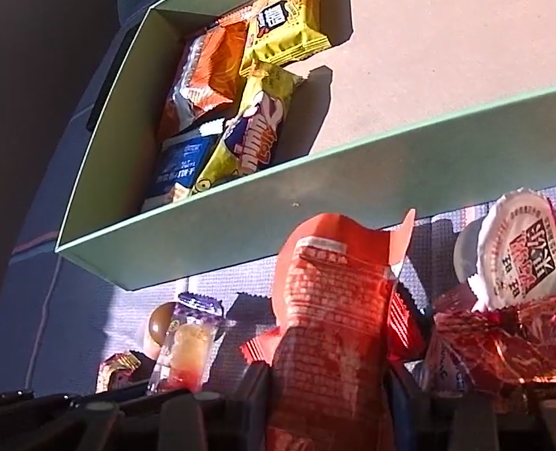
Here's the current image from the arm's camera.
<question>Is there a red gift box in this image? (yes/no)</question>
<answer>No.</answer>
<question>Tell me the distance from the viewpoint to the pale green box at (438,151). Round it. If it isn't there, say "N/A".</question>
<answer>I'd estimate 0.17 m.</answer>
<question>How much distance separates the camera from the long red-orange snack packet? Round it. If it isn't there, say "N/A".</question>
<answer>Maybe 0.13 m.</answer>
